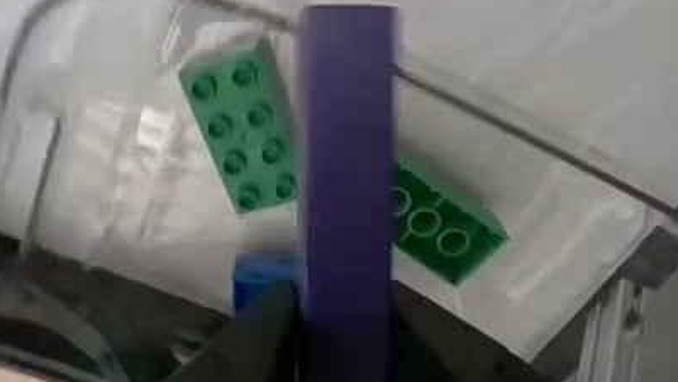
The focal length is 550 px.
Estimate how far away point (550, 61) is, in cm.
21.4
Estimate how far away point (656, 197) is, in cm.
23.9
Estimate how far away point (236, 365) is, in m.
0.070
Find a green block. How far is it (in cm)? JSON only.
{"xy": [231, 80], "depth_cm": 20.3}
